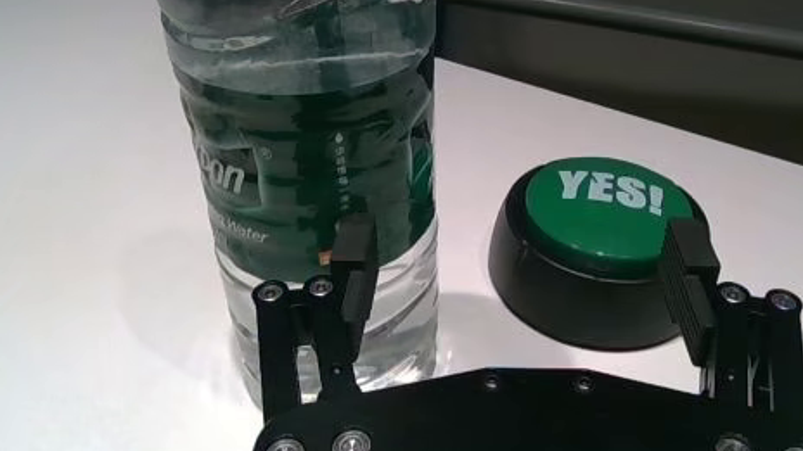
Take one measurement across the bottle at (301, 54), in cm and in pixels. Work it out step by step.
True size ≈ 5.8 cm
Opposite edges: (175, 69), (433, 39)
Size in the image = √((433 − 175)² + (69 − 39)²) = 260 px
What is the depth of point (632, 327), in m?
0.242
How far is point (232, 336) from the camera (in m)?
0.246
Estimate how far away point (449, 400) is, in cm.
11.0
